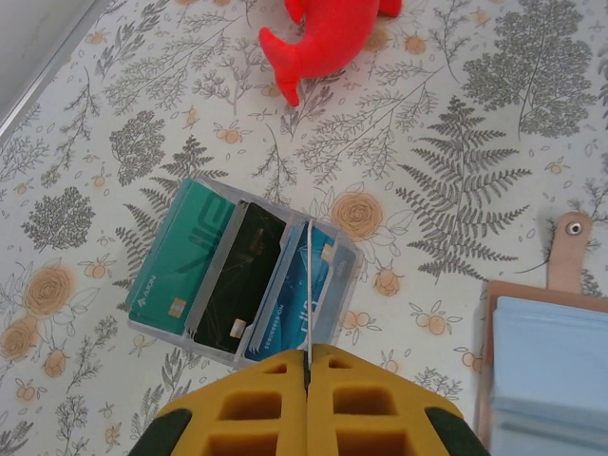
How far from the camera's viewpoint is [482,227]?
280 mm

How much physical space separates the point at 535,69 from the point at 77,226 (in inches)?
16.29

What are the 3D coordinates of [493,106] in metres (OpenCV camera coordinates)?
(0.163, -0.102, 0.312)

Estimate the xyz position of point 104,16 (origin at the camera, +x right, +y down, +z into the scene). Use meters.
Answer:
(-0.206, -0.223, 0.390)

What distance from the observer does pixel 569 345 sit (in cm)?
23.8

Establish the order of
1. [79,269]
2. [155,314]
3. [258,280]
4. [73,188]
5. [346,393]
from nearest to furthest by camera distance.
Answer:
[346,393], [155,314], [258,280], [79,269], [73,188]

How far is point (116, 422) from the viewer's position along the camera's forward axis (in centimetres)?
26.0

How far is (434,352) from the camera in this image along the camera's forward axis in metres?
0.256

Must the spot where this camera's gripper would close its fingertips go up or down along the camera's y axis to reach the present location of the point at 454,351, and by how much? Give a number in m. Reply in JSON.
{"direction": "down", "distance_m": 0.050}

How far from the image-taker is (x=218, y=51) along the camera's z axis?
14.15 inches

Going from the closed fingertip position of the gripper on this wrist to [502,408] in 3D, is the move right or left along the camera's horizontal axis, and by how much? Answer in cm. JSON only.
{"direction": "right", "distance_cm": 12.5}

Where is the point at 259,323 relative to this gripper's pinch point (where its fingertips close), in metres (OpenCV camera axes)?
(-0.026, 0.022, 0.130)

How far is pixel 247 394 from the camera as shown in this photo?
7.1 centimetres

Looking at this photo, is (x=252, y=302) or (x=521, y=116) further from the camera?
(x=521, y=116)

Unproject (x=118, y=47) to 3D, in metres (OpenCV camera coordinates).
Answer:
(-0.184, -0.183, 0.374)

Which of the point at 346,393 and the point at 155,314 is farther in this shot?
the point at 155,314

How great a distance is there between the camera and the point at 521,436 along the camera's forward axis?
22.7 centimetres

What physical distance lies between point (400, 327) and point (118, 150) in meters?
0.281

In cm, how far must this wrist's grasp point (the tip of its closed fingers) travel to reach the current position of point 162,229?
16.2

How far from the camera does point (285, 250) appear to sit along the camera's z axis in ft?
0.776

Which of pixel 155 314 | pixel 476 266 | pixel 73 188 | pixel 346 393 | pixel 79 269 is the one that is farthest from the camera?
pixel 73 188

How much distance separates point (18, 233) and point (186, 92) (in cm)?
19.0

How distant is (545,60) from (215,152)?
29.8 cm

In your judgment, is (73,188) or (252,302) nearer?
(252,302)

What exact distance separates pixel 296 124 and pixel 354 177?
71mm

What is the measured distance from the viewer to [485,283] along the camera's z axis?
26.7 cm

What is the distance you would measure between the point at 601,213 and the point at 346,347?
0.214 meters
